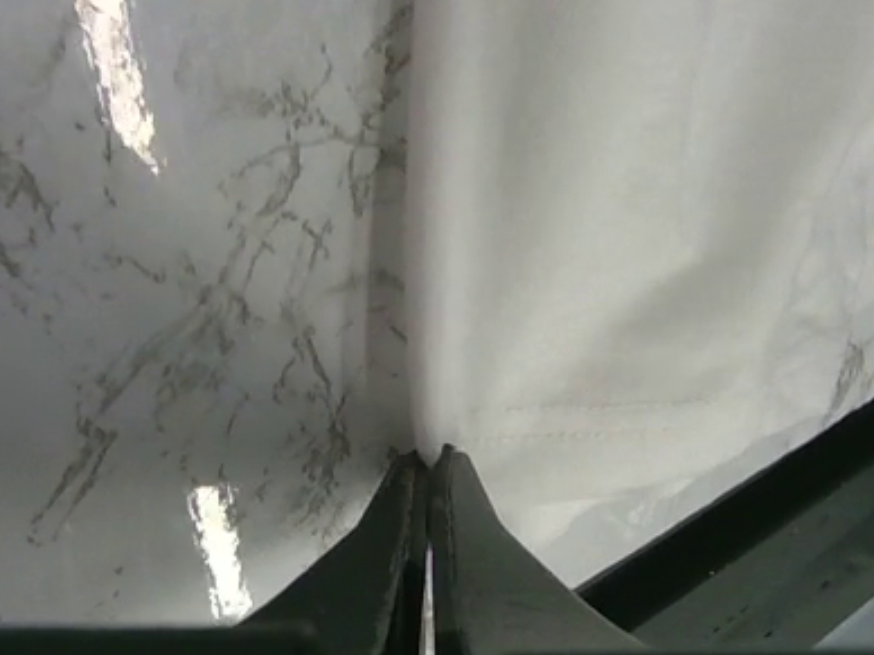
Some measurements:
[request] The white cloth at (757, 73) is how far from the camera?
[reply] 15.2 cm.
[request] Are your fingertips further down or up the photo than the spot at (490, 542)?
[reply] Up.
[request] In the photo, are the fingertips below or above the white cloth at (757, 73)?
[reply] Below.
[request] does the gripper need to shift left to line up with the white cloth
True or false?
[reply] False.
